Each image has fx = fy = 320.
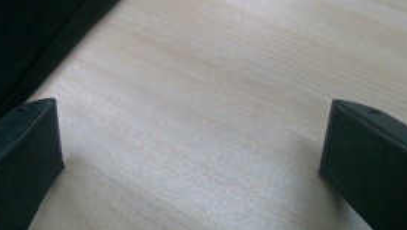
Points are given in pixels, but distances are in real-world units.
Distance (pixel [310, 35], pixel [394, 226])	89 mm
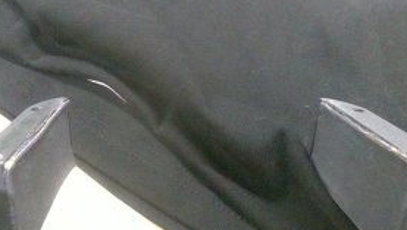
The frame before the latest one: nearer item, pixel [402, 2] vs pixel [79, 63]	Pixel [79, 63]
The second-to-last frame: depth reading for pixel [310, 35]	142 mm
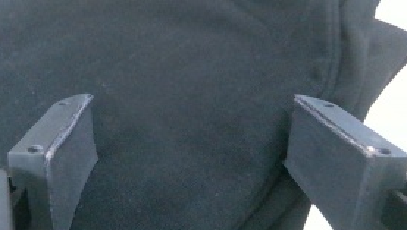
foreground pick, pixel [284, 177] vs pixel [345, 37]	Pixel [284, 177]
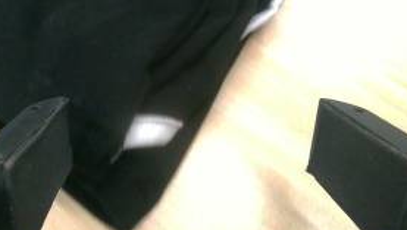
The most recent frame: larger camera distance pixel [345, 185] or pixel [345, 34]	Pixel [345, 34]
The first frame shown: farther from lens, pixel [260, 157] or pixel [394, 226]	Pixel [260, 157]
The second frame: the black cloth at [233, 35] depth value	165 mm
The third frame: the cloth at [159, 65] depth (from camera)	138 mm
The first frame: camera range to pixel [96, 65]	123 mm
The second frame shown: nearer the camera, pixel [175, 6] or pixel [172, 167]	Pixel [172, 167]
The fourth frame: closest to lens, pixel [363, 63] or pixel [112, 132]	Pixel [112, 132]
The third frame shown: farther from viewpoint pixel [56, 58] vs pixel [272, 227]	Pixel [56, 58]
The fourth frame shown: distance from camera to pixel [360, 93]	156 mm
